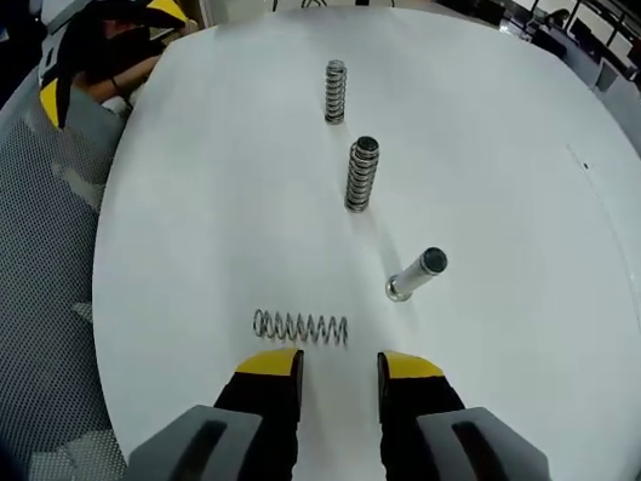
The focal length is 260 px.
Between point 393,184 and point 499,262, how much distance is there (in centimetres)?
10.0

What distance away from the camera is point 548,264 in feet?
0.499

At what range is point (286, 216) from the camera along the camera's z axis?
172 millimetres

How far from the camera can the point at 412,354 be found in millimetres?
135

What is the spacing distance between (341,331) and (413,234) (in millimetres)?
80

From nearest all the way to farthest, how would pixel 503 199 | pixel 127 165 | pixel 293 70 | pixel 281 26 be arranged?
pixel 503 199 → pixel 127 165 → pixel 293 70 → pixel 281 26

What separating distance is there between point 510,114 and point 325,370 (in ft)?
1.120

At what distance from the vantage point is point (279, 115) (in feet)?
0.697

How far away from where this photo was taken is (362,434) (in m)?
0.117

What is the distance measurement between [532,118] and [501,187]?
0.182 metres

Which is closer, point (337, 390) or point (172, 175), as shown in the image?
point (337, 390)

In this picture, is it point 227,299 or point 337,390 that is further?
point 227,299

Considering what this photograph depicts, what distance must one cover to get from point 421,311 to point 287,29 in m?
0.429

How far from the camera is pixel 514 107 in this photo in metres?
0.234

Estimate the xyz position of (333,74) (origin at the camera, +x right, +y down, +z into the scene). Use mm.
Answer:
(8, -120, 158)

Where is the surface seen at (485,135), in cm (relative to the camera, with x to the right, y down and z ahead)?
(16.6, -10.8, 20.6)

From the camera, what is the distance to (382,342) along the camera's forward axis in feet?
0.455

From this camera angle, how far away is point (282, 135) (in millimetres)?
202

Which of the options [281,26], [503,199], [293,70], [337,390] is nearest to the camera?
[337,390]

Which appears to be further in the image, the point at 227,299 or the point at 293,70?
the point at 293,70

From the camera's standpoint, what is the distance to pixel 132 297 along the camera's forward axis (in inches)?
5.94

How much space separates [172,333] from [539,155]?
0.385 metres

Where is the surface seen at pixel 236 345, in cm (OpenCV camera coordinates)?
(-5.1, 6.3, 13.9)
